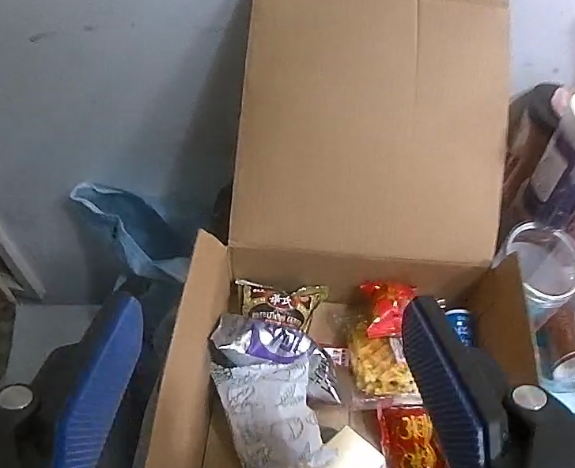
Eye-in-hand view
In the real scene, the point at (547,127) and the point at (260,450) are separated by 37.0 centimeters, point to point.
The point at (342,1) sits 36.5 centimeters from the camera.
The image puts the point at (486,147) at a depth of 37.8 centimeters.
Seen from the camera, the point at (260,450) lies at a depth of 33.8 centimeters.
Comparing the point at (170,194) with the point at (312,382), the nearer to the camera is the point at (312,382).
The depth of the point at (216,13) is 41.6 centimeters.
